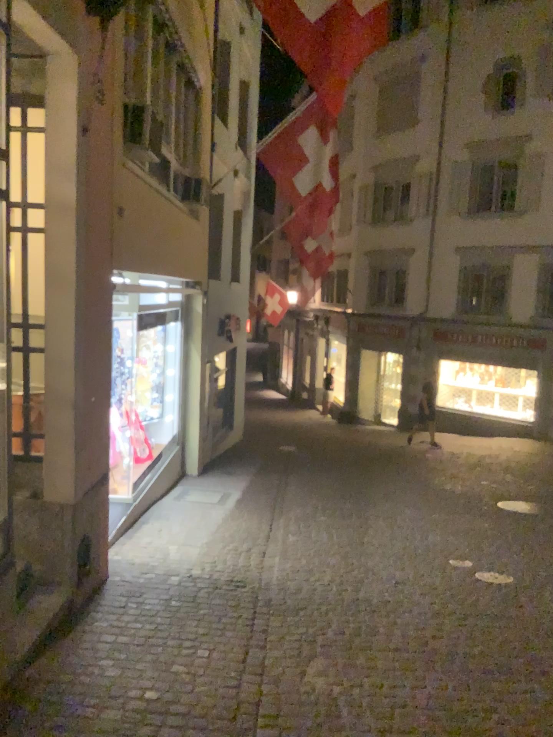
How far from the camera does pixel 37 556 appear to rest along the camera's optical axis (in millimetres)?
3670

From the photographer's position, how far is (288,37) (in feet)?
13.1

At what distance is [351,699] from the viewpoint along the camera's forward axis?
3.13m

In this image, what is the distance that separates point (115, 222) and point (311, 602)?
3.08 m

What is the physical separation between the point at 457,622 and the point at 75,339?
3.12 meters

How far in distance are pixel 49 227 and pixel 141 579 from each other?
2620 mm

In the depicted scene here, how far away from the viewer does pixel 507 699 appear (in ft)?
10.4

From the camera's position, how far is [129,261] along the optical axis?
4895 mm

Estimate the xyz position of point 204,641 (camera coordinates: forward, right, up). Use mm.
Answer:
(3686, -423, -1681)

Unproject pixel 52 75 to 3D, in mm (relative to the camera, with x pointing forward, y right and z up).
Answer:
(3652, -1322, 1689)

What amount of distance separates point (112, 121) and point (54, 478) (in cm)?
241

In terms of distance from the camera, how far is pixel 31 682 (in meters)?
3.10

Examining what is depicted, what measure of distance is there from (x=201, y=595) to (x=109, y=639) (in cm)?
88

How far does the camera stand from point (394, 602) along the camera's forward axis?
4387 mm

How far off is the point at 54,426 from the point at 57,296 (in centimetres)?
81

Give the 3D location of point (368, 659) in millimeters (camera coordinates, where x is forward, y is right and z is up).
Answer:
(3551, 536, -1719)

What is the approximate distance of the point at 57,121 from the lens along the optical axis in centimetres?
372

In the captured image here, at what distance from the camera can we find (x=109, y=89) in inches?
162
